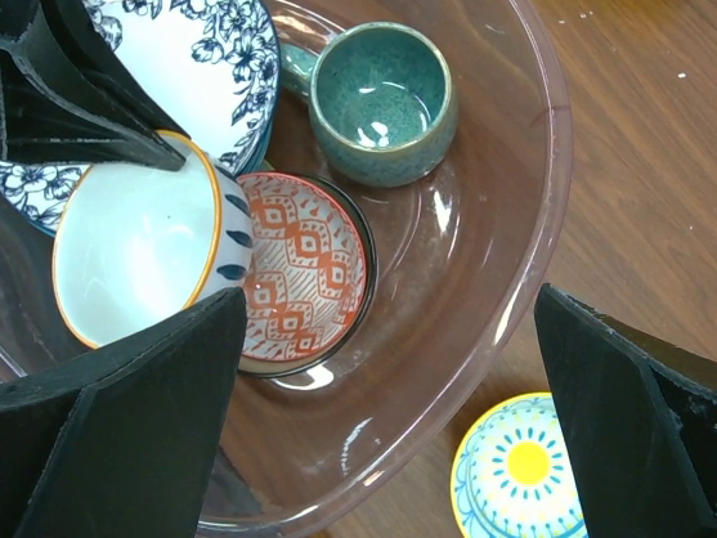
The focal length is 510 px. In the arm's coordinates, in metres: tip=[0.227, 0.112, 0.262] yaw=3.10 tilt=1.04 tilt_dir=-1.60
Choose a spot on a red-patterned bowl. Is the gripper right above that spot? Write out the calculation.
Red-patterned bowl: at (304, 281)
Spot straight below the gripper: (399, 310)
Error right in the image ≈ -0.061 m
Error up in the image ≈ 0.017 m
Image right, in the arm's axes = (cos(yaw), sin(yaw)) = (cos(3.10), sin(3.10)) = (-0.999, 0.042)
Image up, in the arm's axes = (-sin(yaw), cos(yaw)) = (-0.042, -0.999)
Move = error right · image right + error up · image up = -0.061 · (-0.999, 0.042) + 0.017 · (-0.042, -0.999) = (0.060, -0.020) m
Target = tip + move = (0.227, 0.112) + (0.060, -0.020) = (0.287, 0.092) m
Distance to move = √(0.060² + (-0.020)²) = 0.063 m
Lined up (within 0.02 m)? 0.063 ≥ 0.02, so no
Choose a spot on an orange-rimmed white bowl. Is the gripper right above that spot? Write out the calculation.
Orange-rimmed white bowl: at (149, 241)
Spot straight below the gripper: (399, 310)
Error right in the image ≈ -0.146 m
Error up in the image ≈ 0.038 m
Image right, in the arm's axes = (cos(yaw), sin(yaw)) = (cos(3.10), sin(3.10)) = (-0.999, 0.042)
Image up, in the arm's axes = (-sin(yaw), cos(yaw)) = (-0.042, -0.999)
Move = error right · image right + error up · image up = -0.146 · (-0.999, 0.042) + 0.038 · (-0.042, -0.999) = (0.144, -0.044) m
Target = tip + move = (0.227, 0.112) + (0.144, -0.044) = (0.371, 0.068) m
Distance to move = √(0.144² + (-0.044)²) = 0.151 m
Lined up (within 0.02 m)? 0.151 ≥ 0.02, so no
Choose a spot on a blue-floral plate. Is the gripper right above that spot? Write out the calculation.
Blue-floral plate: at (184, 23)
Spot straight below the gripper: (399, 310)
Error right in the image ≈ -0.156 m
Error up in the image ≈ 0.204 m
Image right, in the arm's axes = (cos(yaw), sin(yaw)) = (cos(3.10), sin(3.10)) = (-0.999, 0.042)
Image up, in the arm's axes = (-sin(yaw), cos(yaw)) = (-0.042, -0.999)
Move = error right · image right + error up · image up = -0.156 · (-0.999, 0.042) + 0.204 · (-0.042, -0.999) = (0.147, -0.210) m
Target = tip + move = (0.227, 0.112) + (0.147, -0.210) = (0.374, -0.098) m
Distance to move = √(0.147² + (-0.210)²) = 0.256 m
Lined up (within 0.02 m)? 0.256 ≥ 0.02, so no
